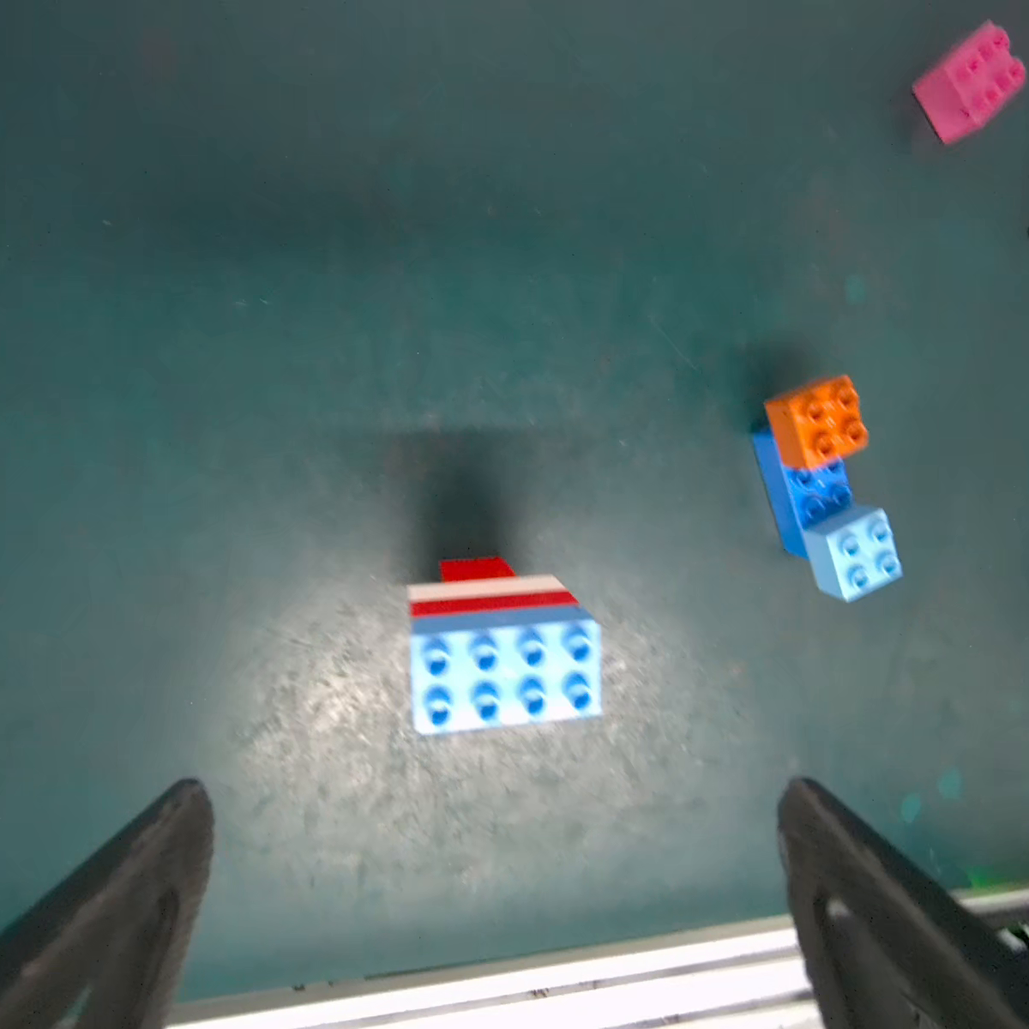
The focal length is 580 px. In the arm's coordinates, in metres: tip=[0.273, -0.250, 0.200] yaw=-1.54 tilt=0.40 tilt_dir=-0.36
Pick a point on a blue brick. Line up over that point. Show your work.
Blue brick: pixel (508, 666)
Going straight down, the gripper lands at: (446, 637)
Gap right in the image: about 0.021 m
Gap up in the image: about -0.010 m
Image right, in the arm's axes = (cos(yaw), sin(yaw)) = (cos(-1.54), sin(-1.54)) = (0.031, -1.000)
Image up, in the arm's axes = (-sin(yaw), cos(yaw)) = (1.000, 0.031)
Move = gap right * image right + gap up * image up = 0.021 * (0.031, -1.000) + (-0.010) * (1.000, 0.031) = (-0.009, -0.021) m
Goal = tip + move = (0.273, -0.250) + (-0.009, -0.021) = (0.264, -0.271) m
Length of the move = sqrt((-0.009)^2 + (-0.021)^2) = 0.023 m
Lined up to begin with (within 0.02 m)? 0.023 >= 0.02, so no
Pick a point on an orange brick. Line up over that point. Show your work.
Orange brick: pixel (817, 423)
Going straight down, the gripper lands at: (446, 637)
Gap right in the image: about 0.170 m
Gap up in the image: about 0.066 m
Image right, in the arm's axes = (cos(yaw), sin(yaw)) = (cos(-1.54), sin(-1.54)) = (0.031, -1.000)
Image up, in the arm's axes = (-sin(yaw), cos(yaw)) = (1.000, 0.031)
Move = gap right * image right + gap up * image up = 0.170 * (0.031, -1.000) + 0.066 * (1.000, 0.031) = (0.071, -0.168) m
Goal = tip + move = (0.273, -0.250) + (0.071, -0.168) = (0.344, -0.418) m
Length of the move = sqrt(0.071^2 + (-0.168)^2) = 0.182 m
Lined up to begin with (within 0.02 m)? 0.182 >= 0.02, so no
